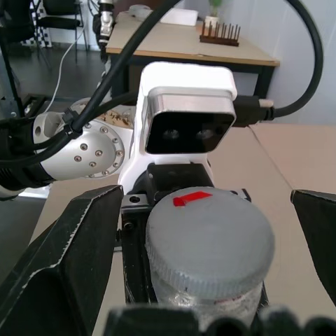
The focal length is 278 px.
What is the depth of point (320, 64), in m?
0.16
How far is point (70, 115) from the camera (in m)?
0.16
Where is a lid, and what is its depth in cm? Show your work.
Position in the image: (209, 242)
Edge pixels: (146, 229), (272, 257)
Size in pixels = √((272 - 146)² + (257 - 229)²) = 129 px
Actual size ≈ 4.4 cm
Distance from the camera = focal length × actual size / size in pixels = 278 × 4.4 / 129 = 9.5 cm
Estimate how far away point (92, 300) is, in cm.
7.1
